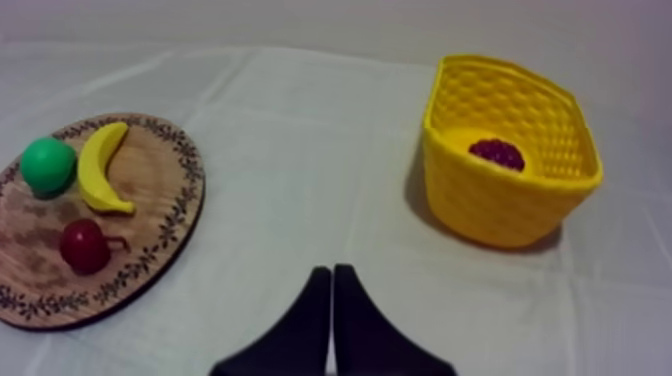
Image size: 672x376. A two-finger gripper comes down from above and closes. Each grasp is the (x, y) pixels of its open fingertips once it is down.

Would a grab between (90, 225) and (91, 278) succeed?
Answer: Yes

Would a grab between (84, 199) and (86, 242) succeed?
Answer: No

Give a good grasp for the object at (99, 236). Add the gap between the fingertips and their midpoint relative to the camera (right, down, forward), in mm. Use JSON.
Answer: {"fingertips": [[49, 273], [122, 226]], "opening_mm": 86, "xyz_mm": [-234, 54, 287]}

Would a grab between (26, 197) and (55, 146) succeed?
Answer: Yes

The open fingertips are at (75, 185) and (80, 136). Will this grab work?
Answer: No

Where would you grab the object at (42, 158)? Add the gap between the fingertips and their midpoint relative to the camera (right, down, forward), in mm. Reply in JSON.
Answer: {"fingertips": [[20, 180], [78, 152]], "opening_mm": 81, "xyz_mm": [-334, -26, 341]}

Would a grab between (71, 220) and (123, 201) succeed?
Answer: No

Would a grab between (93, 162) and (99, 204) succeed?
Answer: No

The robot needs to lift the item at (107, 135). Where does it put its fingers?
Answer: [[75, 176], [114, 164]]

